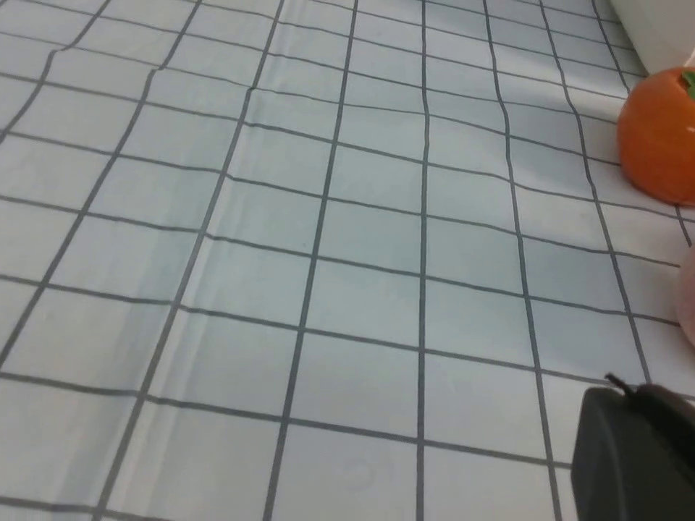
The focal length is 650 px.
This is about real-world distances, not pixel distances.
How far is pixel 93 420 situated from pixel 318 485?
74 mm

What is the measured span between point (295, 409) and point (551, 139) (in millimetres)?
256

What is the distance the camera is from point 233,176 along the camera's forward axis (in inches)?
12.22

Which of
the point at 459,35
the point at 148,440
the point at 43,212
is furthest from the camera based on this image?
the point at 459,35

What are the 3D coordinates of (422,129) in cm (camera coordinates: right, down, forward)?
(4.3, -7.5, 37.7)

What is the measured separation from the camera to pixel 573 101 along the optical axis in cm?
44.5

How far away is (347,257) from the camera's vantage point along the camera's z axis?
28.8 centimetres

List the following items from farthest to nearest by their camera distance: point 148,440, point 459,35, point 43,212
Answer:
point 459,35
point 43,212
point 148,440

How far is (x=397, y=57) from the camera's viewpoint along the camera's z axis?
0.435 m

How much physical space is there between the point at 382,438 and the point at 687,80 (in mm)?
259

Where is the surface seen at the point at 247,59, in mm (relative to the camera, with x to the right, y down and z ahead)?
(-58, -118, 389)

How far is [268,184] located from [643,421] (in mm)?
237

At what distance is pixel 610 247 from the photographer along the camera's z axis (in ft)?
1.101

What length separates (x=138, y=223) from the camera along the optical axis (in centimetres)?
27.6

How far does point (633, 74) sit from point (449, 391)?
358 millimetres

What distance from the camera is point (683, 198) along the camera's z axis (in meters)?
0.351

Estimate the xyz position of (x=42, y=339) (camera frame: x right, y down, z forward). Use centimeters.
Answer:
(-10.3, 2.7, 22.7)

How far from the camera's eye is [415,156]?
0.356 metres

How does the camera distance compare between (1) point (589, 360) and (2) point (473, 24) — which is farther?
(2) point (473, 24)

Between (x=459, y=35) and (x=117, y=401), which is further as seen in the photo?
(x=459, y=35)

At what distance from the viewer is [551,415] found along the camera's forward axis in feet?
0.822

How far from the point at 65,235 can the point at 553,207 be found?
0.240 metres

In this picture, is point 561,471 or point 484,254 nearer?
point 561,471
